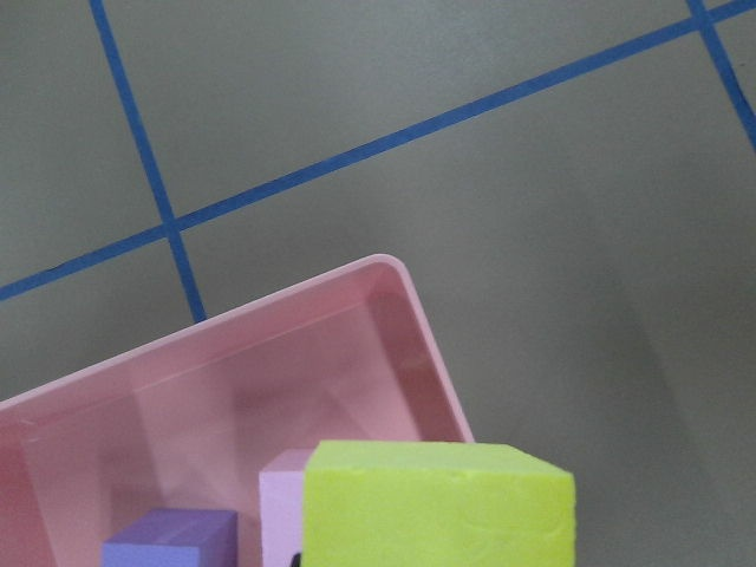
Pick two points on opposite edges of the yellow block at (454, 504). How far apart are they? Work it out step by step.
Physical size ~ 5.9 cm
Edges: (302, 504), (575, 504)
Size in the image = 575 - 302 = 273 px
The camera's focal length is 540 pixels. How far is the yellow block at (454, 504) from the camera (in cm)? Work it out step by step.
Distance from the camera = focal length * physical size / size in the image = 540 * 5.9 / 273 = 11.7 cm
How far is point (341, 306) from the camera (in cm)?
36.6
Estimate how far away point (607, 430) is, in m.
0.354
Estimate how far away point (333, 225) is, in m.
0.385
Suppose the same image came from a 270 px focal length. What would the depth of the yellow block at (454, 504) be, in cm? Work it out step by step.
Distance from the camera = focal length * physical size / size in the image = 270 * 5.9 / 273 = 5.8 cm
